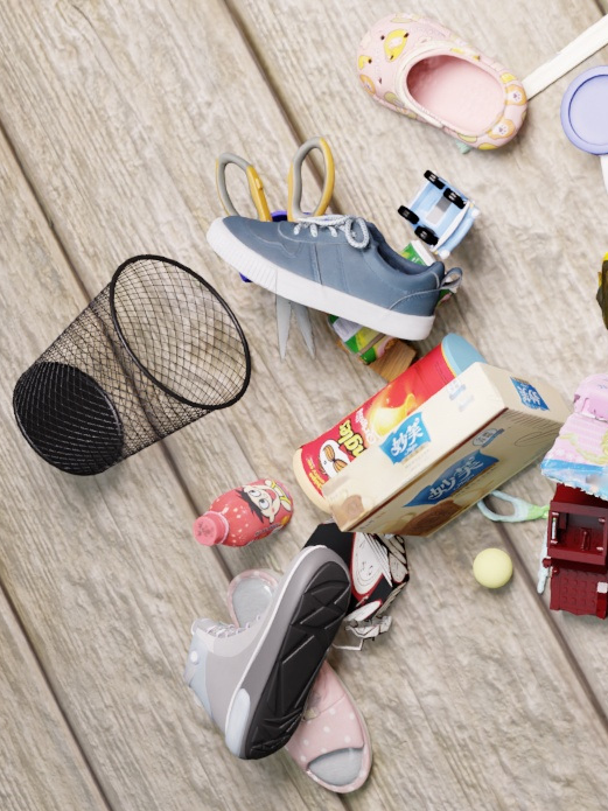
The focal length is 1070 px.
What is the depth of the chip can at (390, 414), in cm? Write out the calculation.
Edge pixels: (302, 490), (463, 337)
Actual size parallel to the image plane ~ 22.6 cm
Size in the image = sqrt((463 - 302)**2 + (490 - 337)**2) = 222 px
Depth = focal length * actual size / size in the image = 1070 * 22.6 / 222 = 108.9 cm
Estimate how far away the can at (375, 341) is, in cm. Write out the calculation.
Edge pixels: (342, 346), (439, 260)
Actual size parallel to the image plane ~ 12.9 cm
Size in the image = sqrt((439 - 342)**2 + (346 - 260)**2) = 130 px
Depth = focal length * actual size / size in the image = 1070 * 12.9 / 130 = 106.2 cm
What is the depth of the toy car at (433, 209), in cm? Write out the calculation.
Edge pixels: (402, 205), (458, 245)
Actual size parallel to the image plane ~ 6.6 cm
Size in the image = sqrt((458 - 402)**2 + (245 - 205)**2) = 69 px
Depth = focal length * actual size / size in the image = 1070 * 6.6 / 69 = 102.3 cm
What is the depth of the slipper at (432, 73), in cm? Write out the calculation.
Edge pixels: (361, 39), (523, 120)
Actual size parallel to the image plane ~ 17.2 cm
Size in the image = sqrt((523 - 361)**2 + (120 - 39)**2) = 181 px
Depth = focal length * actual size / size in the image = 1070 * 17.2 / 181 = 101.7 cm
